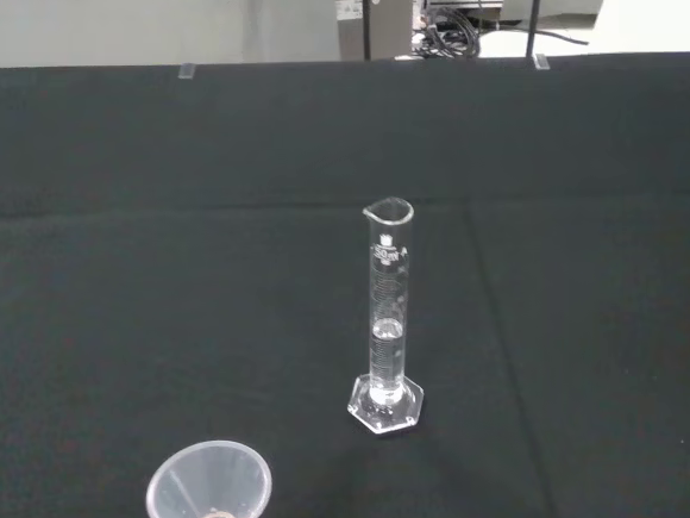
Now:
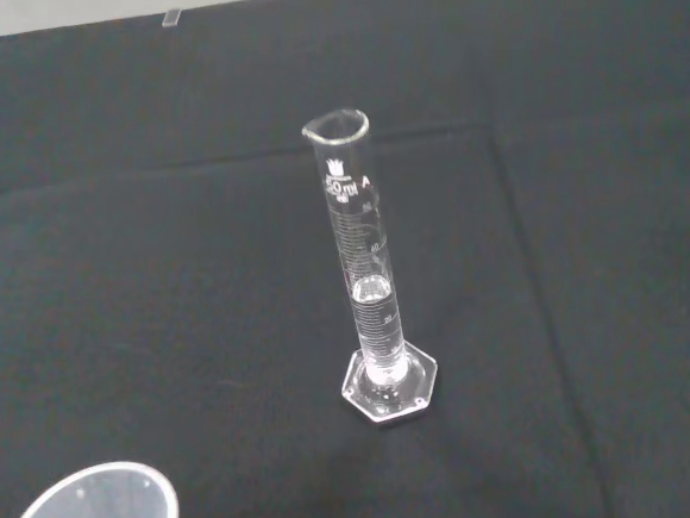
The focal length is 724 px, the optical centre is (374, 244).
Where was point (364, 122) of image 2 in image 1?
[410, 210]
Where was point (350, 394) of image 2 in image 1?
[354, 410]
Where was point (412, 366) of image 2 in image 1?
[404, 392]
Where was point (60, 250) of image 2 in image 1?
[97, 272]
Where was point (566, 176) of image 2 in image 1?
[525, 250]
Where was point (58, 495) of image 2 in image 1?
[181, 462]
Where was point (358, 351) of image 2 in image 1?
[363, 377]
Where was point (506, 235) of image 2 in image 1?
[477, 293]
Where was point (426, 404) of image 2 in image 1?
[415, 422]
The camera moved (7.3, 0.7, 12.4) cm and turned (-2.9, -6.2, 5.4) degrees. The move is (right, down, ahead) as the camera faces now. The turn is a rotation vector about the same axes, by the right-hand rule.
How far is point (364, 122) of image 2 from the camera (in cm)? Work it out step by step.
Match in image 1: (410, 210)
Lens distortion: small
Corrected for the turn = (410, 210) rotated by (2.9, 6.2, -5.4) degrees = (484, 166)
Disparity in x = 484 - 364 = 120 px
Pixels from centre = 484 - 374 = 110 px
Depth = (focal length · move right - pixels from centre · move ahead) / disparity = (724 · 7.3 - 110 · 12.4) / 120 = (5285.2 - 1364) / 120 = 3921.2 / 120 = 32.7 cm
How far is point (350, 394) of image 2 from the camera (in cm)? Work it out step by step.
Match in image 1: (354, 410)
Lens distortion: small
Corrected for the turn = (354, 410) rotated by (2.9, 6.2, -5.4) degrees = (446, 370)
Disparity in x = 446 - 350 = 96 px
Pixels from centre = 446 - 374 = 72 px
Depth = (focal length · move right - pixels from centre · move ahead) / disparity = (724 · 7.3 - 72 · 12.4) / 96 = (5285.2 - 892.8) / 96 = 4392.4 / 96 = 45.8 cm
